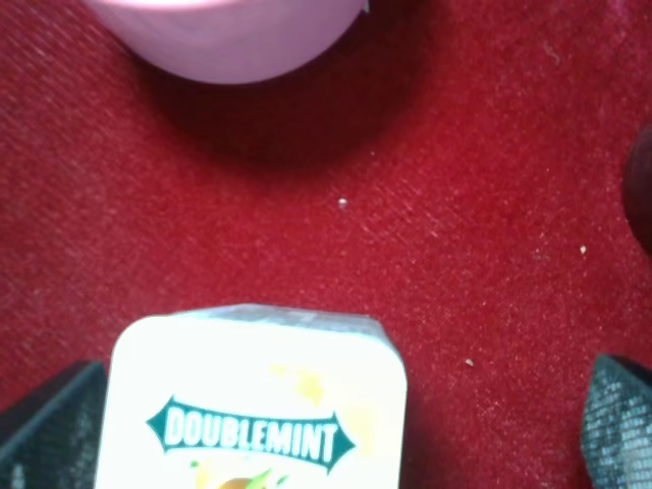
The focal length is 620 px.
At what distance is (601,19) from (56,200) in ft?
0.500

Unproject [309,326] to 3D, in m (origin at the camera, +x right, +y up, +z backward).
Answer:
(-0.003, -0.012, -0.093)

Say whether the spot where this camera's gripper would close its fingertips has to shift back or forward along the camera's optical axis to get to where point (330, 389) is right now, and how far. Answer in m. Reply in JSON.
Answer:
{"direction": "back", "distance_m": 0.036}

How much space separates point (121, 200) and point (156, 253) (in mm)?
17

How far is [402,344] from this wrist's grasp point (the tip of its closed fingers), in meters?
0.045

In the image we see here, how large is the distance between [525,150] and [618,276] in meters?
0.040

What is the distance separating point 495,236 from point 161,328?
0.102 metres

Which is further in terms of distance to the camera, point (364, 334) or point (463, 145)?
point (463, 145)

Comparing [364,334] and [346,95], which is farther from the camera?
[346,95]

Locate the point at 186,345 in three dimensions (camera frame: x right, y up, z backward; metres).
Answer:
(-0.019, -0.014, -0.086)

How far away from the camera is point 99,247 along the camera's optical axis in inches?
6.58

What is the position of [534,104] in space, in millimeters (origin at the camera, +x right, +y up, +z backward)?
(54, 37, -164)

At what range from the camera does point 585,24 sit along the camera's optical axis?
0.165m

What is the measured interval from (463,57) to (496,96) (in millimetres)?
14

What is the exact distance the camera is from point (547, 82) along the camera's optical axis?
164 millimetres

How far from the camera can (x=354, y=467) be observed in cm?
8.3

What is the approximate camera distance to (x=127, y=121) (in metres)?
0.169

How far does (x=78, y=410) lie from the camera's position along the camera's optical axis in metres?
0.113

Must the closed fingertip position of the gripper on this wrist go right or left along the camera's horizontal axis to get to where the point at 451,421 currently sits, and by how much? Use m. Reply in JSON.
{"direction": "right", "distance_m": 0.029}

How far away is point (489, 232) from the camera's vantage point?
0.533 ft

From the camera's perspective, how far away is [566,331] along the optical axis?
0.160 m

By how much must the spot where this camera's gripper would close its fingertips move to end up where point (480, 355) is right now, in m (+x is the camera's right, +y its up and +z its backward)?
(0.037, 0.002, -0.040)

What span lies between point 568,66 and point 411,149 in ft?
0.152

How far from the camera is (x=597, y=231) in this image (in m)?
0.161
